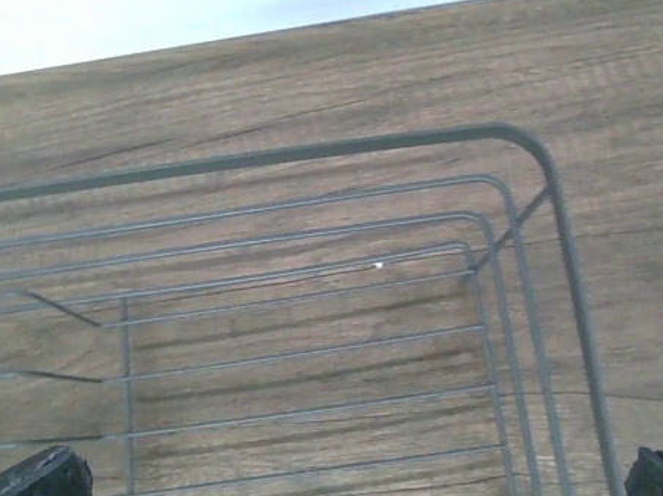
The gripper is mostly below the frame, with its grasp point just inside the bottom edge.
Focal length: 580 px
- Robot, is the dish rack at (298, 383) under 16in from your finger tips? True or false?
- True.
